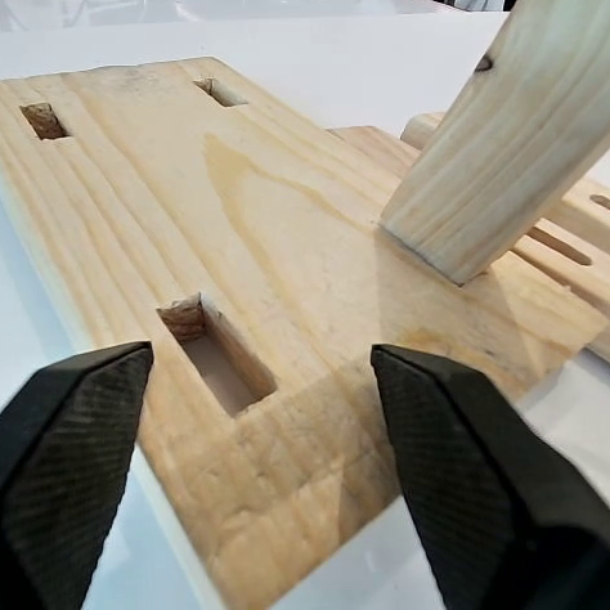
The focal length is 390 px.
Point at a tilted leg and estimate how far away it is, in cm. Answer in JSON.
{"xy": [532, 108], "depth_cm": 10.7}
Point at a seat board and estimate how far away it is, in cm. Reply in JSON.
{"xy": [221, 211], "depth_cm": 14.0}
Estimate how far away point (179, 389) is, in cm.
9.5
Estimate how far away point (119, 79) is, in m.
0.203
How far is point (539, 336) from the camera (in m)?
0.120
